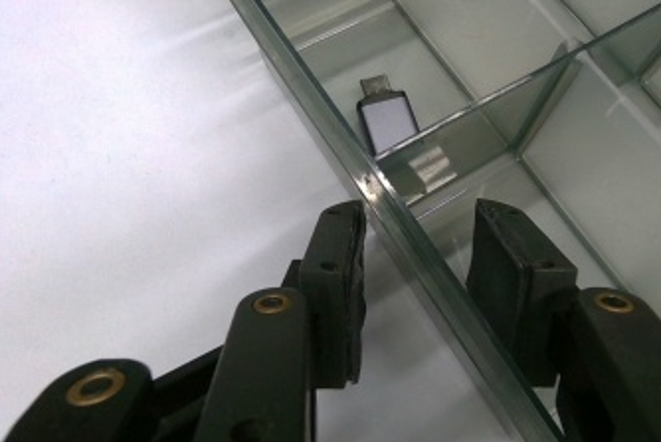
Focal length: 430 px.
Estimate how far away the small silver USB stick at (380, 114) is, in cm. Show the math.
Real size ≈ 1.4 cm
Edges: (360, 122), (408, 104)
Apparent size = √((408 - 360)² + (122 - 104)²) = 51 px
Depth = focal length · real size / apparent size = 430 · 1.4 / 51 = 11.8 cm
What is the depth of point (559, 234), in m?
0.116
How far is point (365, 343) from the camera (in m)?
0.106
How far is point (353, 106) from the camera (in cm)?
12.7
